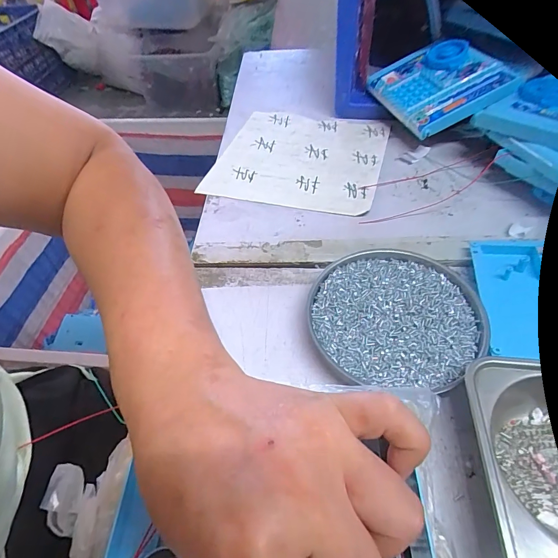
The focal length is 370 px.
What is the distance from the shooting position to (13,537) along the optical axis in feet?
0.817

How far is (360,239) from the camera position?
37.2cm

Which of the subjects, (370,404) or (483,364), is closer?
(370,404)

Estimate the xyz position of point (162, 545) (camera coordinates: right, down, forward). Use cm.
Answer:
(-6.1, 13.8, 19.2)

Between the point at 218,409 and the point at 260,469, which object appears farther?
the point at 218,409

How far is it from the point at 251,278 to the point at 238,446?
23.1 centimetres

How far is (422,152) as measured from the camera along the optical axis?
0.470 meters

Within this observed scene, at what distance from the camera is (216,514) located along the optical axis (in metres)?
0.122

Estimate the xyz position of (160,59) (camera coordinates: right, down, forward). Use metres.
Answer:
(-0.583, -1.079, 1.814)

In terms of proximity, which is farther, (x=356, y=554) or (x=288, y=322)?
(x=288, y=322)

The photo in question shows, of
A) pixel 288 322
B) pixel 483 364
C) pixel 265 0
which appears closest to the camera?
pixel 483 364

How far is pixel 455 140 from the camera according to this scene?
0.478 meters

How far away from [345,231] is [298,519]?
300mm

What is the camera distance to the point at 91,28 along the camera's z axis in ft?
7.166

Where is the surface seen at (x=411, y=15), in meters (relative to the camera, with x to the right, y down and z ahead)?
(0.215, -0.427, 0.597)

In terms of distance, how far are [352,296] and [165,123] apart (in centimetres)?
101.9

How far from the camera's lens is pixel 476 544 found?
0.706ft

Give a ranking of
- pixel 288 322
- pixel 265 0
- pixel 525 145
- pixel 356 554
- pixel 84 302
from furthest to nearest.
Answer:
pixel 265 0
pixel 84 302
pixel 525 145
pixel 288 322
pixel 356 554

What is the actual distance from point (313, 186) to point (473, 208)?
0.177 meters

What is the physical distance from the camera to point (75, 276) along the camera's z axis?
1.091 meters

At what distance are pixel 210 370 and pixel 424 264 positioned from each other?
0.752 feet

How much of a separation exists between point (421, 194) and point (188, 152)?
937mm

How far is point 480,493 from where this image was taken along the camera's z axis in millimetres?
231
